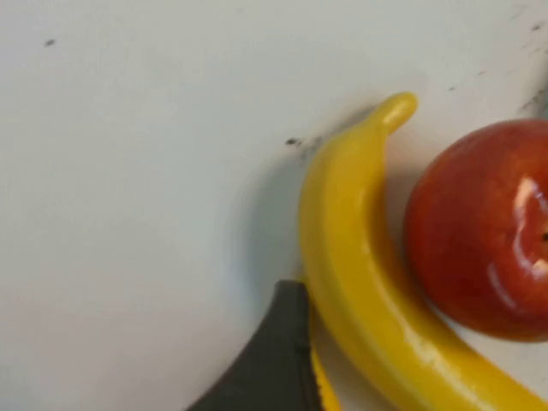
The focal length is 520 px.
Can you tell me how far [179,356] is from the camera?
23.6 centimetres

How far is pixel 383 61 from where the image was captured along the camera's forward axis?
0.253 meters

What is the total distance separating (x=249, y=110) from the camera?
24.9 centimetres

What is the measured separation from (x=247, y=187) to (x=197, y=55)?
0.069m

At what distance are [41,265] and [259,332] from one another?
0.609ft

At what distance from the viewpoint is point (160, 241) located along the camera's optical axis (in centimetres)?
24.2

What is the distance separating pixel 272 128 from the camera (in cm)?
24.9

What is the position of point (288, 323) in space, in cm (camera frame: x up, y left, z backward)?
(-1.9, -0.3, -9.1)

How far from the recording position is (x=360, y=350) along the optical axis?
188mm

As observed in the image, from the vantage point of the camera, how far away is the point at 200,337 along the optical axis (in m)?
0.237

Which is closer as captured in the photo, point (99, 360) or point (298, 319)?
point (298, 319)

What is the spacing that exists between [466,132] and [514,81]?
0.036 metres

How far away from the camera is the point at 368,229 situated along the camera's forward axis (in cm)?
19.3

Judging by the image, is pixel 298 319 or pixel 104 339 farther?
pixel 104 339

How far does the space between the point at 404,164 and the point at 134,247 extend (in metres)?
0.132

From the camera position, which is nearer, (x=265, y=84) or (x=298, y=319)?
(x=298, y=319)

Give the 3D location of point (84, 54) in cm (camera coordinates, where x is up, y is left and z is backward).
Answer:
(7.8, 9.0, -25.2)

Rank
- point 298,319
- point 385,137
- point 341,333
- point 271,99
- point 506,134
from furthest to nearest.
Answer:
point 271,99, point 385,137, point 341,333, point 506,134, point 298,319

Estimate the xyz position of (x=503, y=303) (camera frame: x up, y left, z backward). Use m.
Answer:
(-0.027, -0.072, -0.163)

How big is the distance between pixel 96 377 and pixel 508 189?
7.34 inches

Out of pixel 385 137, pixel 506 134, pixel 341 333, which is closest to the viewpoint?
pixel 506 134

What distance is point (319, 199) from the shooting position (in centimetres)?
20.0
